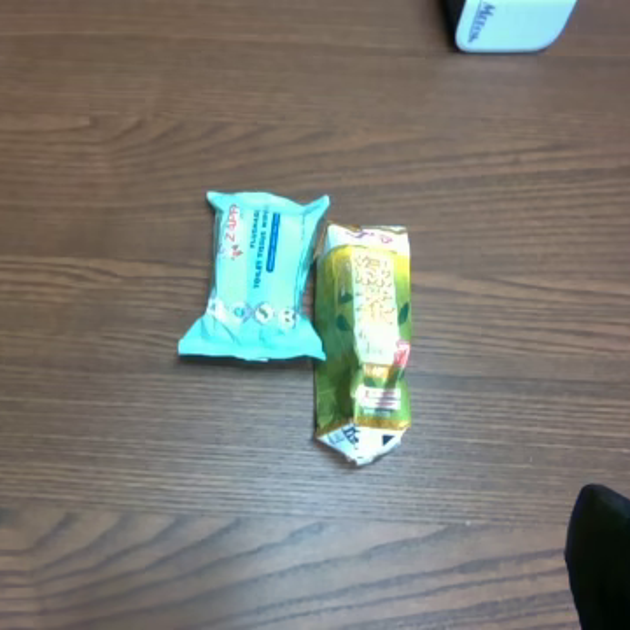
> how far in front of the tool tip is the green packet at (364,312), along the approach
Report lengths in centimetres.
21.9cm.
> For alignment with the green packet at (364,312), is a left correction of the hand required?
No.
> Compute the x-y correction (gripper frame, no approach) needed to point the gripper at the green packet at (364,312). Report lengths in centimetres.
Right: 5.9cm; down: 6.7cm.
